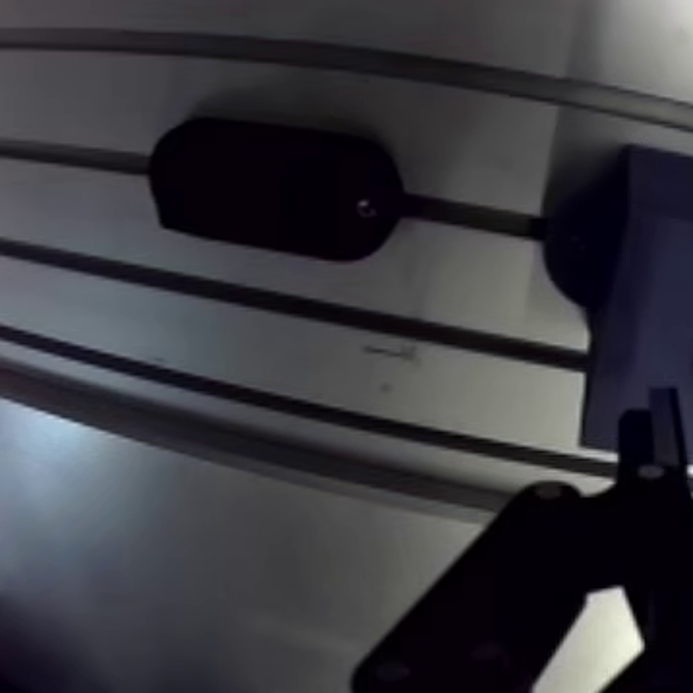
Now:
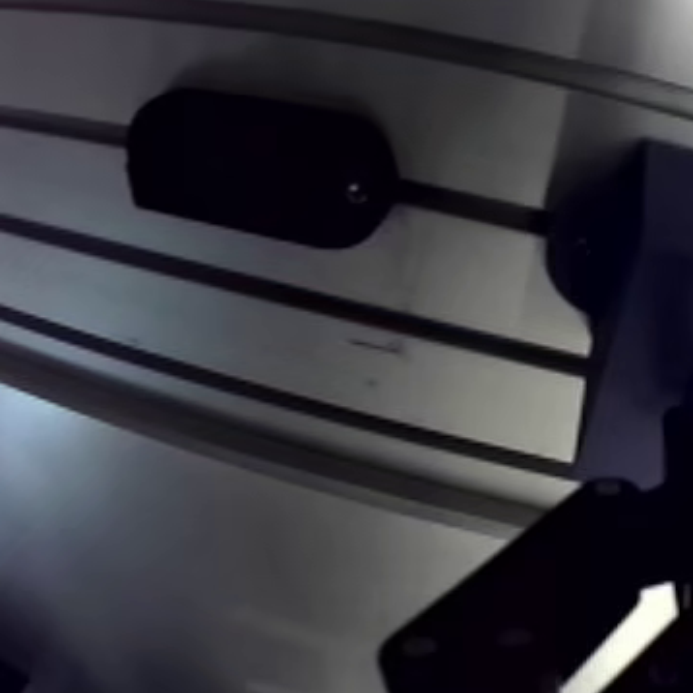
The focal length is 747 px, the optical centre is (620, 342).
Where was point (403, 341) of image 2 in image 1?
[414, 346]
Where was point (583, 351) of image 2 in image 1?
[583, 346]
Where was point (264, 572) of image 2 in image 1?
[286, 579]
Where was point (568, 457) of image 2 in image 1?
[572, 449]
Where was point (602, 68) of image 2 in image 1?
[589, 84]
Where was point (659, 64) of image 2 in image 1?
[638, 78]
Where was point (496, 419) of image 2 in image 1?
[503, 416]
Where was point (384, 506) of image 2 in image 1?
[400, 505]
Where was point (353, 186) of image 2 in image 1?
[363, 202]
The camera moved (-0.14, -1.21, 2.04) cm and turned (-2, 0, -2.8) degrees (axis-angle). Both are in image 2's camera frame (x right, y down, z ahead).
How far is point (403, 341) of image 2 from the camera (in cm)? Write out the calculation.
Same point in image 1: (414, 346)
Lens distortion: small
With the camera's turn undone = (414, 346) rotated by (2, 0, 2.8) degrees = (415, 310)
Disparity in y = 310 - 341 = -31 px
Pixels from centre = 310 - 342 = -32 px
Depth = (focal length × move down - pixels from centre × move ahead) / disparity = (747 × (-1.21) - (-32) × 2.04) / (-31) = (-903.87 - (-65.28)) / (-31) = -838.59 / (-31) = 27.1 cm
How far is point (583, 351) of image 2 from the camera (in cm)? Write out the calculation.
Same point in image 1: (583, 346)
Lens distortion: small
With the camera's turn undone = (583, 346) rotated by (2, 0, 2.8) degrees = (583, 318)
Disparity in y = 318 - 351 = -33 px
Pixels from centre = 318 - 342 = -24 px
Depth = (focal length × move down - pixels from centre × move ahead) / disparity = (747 × (-1.21) - (-24) × 2.04) / (-33) = (-903.87 - (-48.96)) / (-33) = -854.91 / (-33) = 25.9 cm
